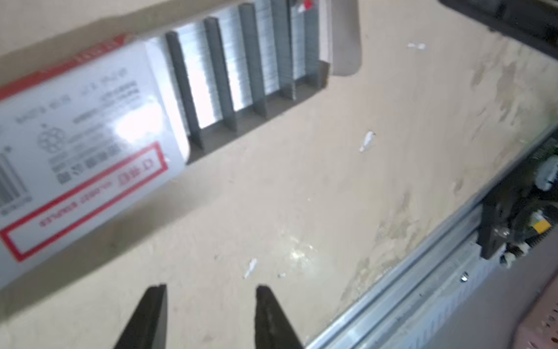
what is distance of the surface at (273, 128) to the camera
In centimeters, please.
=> 12.9
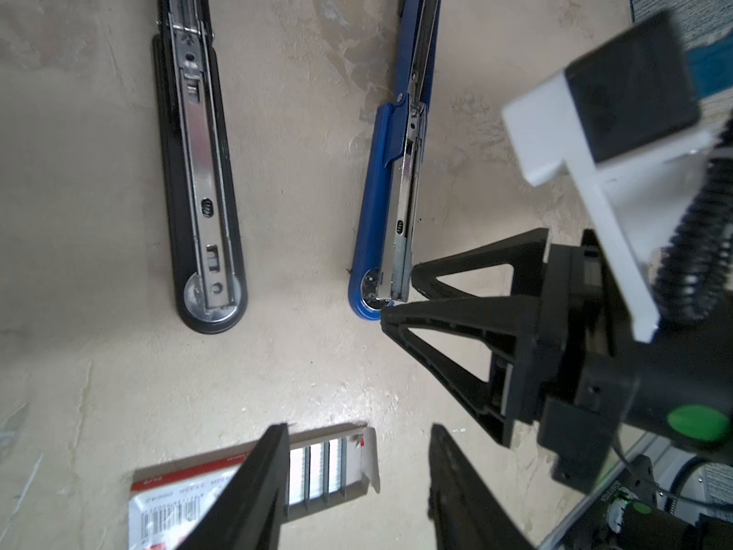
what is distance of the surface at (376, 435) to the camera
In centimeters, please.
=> 22.8
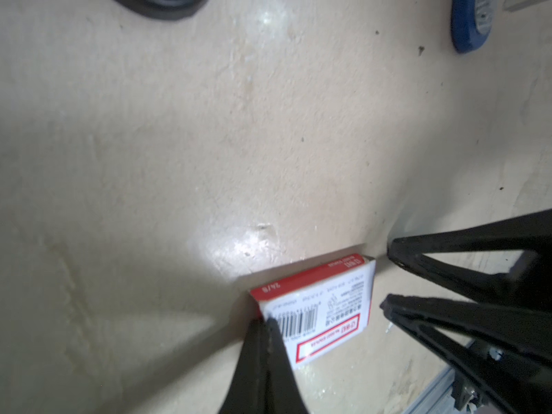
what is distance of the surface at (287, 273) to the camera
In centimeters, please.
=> 10.9
